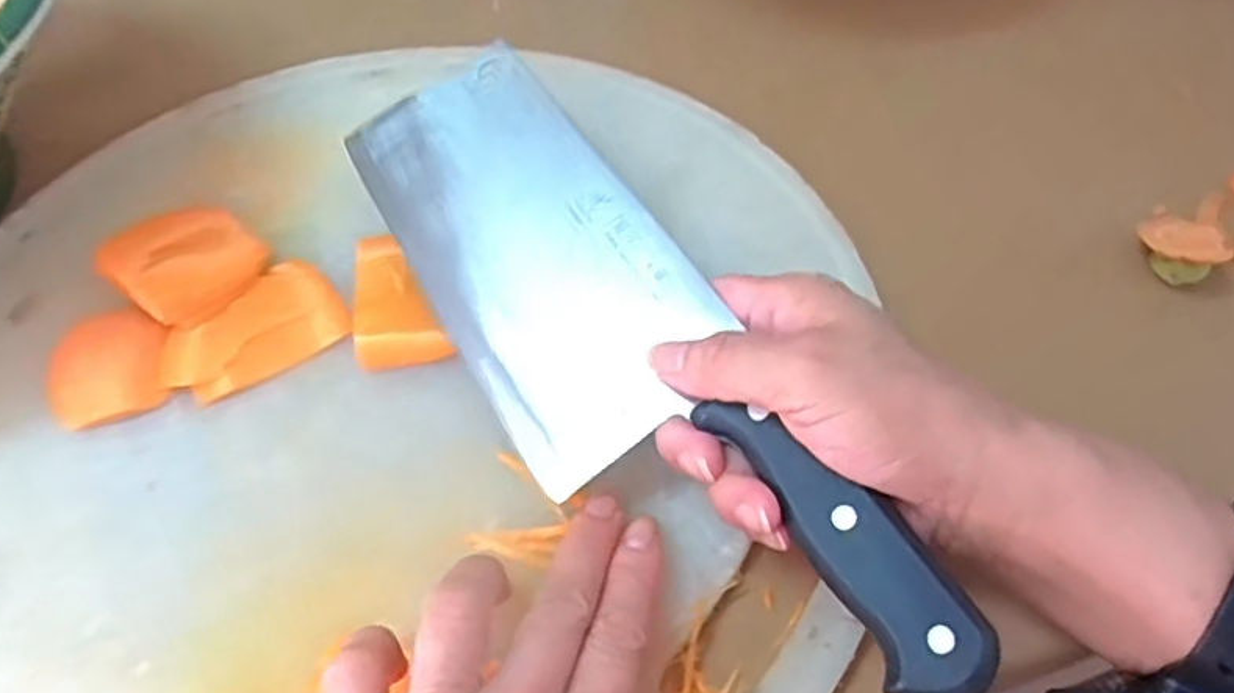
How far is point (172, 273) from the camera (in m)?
0.317
